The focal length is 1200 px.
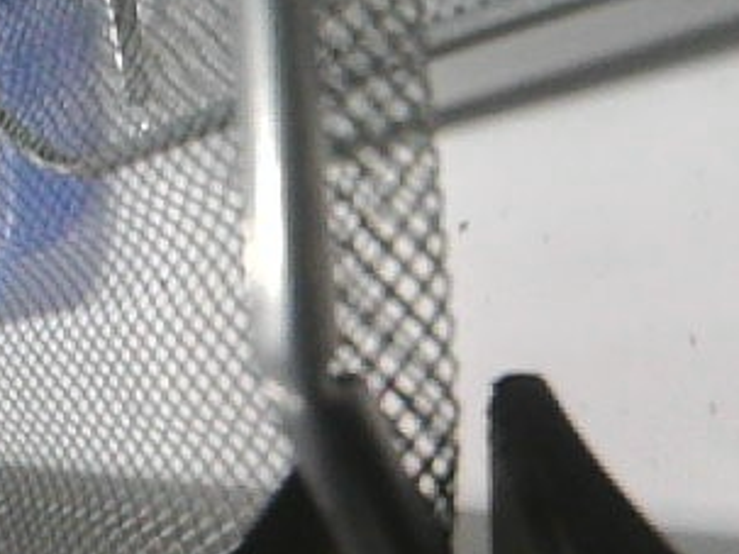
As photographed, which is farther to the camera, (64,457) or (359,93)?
(64,457)

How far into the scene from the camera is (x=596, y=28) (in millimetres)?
215

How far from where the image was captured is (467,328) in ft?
0.809

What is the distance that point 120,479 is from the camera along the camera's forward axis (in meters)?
0.212

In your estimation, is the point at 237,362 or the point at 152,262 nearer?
the point at 237,362

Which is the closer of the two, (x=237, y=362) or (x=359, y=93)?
(x=359, y=93)

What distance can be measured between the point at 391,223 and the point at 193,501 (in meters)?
0.119

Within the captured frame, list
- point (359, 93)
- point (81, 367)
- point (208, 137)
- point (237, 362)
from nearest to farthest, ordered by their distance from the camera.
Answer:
point (359, 93) → point (237, 362) → point (208, 137) → point (81, 367)

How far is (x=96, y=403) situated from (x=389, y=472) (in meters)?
0.150

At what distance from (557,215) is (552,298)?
0.016 metres

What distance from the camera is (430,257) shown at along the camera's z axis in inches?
3.84

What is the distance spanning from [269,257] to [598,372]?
15.4 cm

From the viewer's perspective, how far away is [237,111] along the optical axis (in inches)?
3.00

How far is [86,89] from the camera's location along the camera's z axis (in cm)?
23.7

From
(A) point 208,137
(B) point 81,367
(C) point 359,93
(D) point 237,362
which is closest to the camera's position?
(C) point 359,93

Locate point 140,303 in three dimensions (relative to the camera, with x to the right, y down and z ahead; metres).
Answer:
(-0.041, 0.005, 0.222)

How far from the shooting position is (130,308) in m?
0.224

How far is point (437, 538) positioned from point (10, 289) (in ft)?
0.599

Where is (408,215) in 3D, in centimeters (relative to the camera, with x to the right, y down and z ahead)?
(0.3, -0.5, 9.3)

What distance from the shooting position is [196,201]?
21.3 cm

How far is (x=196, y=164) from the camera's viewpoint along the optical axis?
0.213 meters

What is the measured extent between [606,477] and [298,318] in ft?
0.109

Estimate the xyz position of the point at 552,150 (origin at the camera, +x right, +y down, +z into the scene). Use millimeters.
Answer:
(35, -24, 225)
